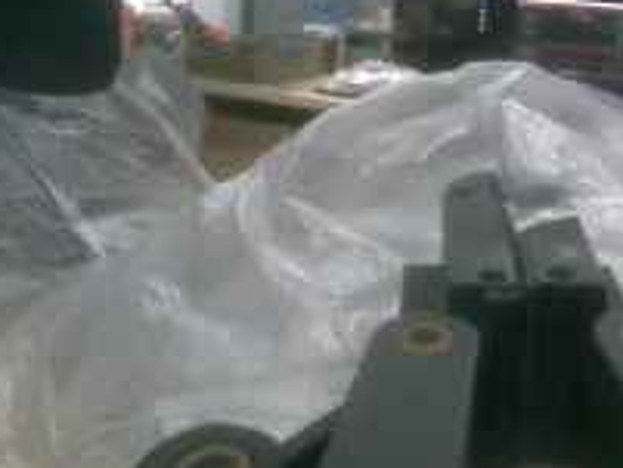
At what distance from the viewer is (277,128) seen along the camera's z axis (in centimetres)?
181.5

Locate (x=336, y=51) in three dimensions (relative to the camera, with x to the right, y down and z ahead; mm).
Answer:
(84, -599, 2196)

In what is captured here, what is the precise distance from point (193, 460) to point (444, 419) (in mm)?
21

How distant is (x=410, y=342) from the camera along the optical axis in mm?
71

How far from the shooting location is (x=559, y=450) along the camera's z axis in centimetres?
7.7

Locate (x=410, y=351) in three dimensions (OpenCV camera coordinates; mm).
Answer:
(10, 12, 69)

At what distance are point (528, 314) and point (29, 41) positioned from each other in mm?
1496

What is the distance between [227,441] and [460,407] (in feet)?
0.066

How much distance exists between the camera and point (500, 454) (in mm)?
79

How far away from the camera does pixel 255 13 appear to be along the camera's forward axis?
460.2cm

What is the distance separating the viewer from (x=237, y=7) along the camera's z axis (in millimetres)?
4673

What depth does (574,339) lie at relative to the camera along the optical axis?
76 mm

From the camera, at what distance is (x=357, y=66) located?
2.025 meters

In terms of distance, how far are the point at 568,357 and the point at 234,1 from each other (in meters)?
4.875

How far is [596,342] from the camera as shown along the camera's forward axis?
66 millimetres

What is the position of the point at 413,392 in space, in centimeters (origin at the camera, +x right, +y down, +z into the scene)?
(1.0, 1.4, 6.2)
